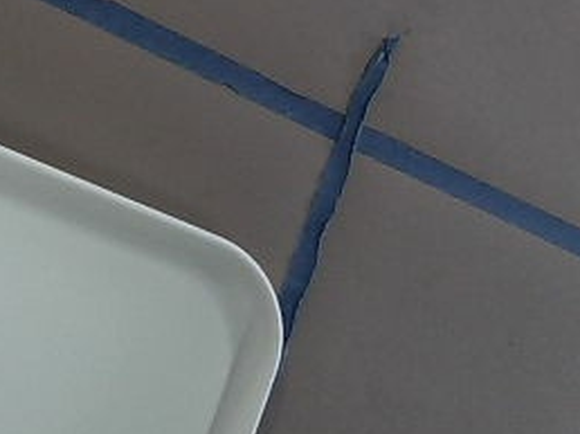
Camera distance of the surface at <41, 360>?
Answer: It's roughly 32.2 cm from the lens.
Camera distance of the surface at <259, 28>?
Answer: It's roughly 35.4 cm from the lens.
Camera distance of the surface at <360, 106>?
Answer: It's roughly 37.2 cm from the lens.
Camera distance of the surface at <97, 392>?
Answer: It's roughly 33.0 cm from the lens.
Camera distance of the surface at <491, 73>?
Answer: It's roughly 39.5 cm from the lens.
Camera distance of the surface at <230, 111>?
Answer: It's roughly 35.0 cm from the lens.
